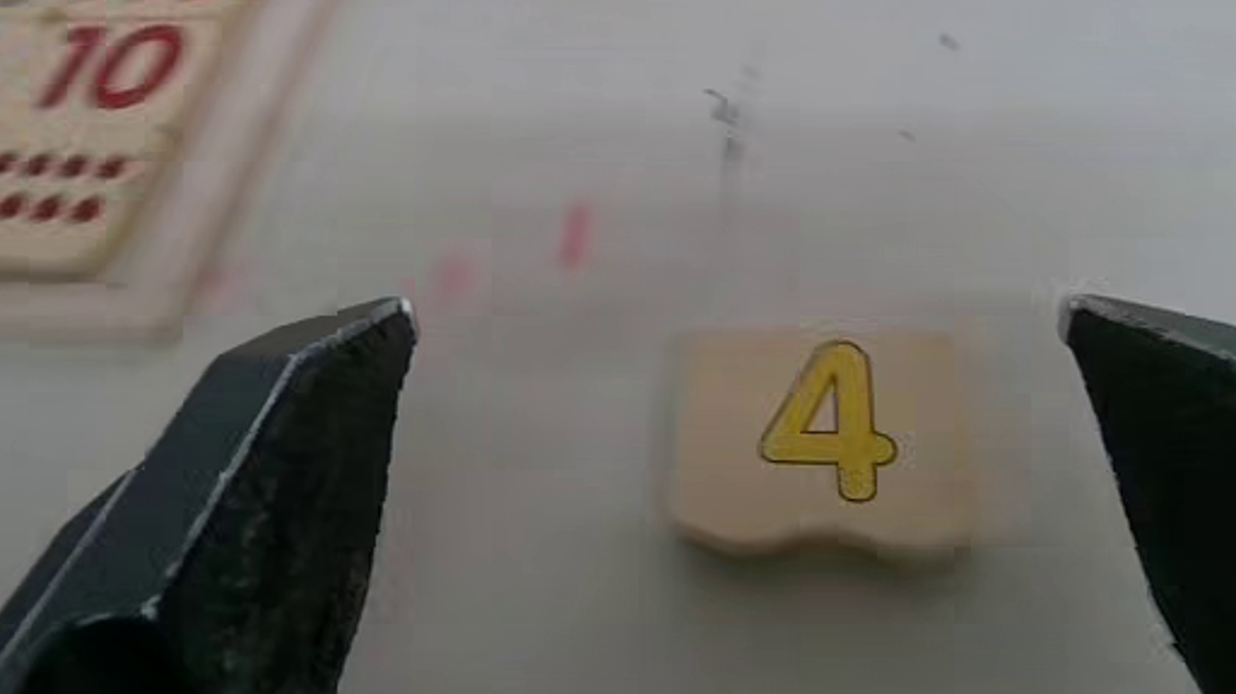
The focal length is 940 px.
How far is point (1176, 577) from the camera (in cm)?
7.9
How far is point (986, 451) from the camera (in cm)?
10.7
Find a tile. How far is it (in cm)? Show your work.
Location: (815, 439)
Endpoints: (678, 442), (964, 442)
Apparent size = 964 - 678 = 286 px
Physical size ≈ 3.3 cm
Distance from the camera = focal length · physical size / apparent size = 940 · 3.3 / 286 = 10.8 cm
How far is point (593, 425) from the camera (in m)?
0.12
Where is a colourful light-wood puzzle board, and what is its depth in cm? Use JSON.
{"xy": [85, 71], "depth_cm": 16.2}
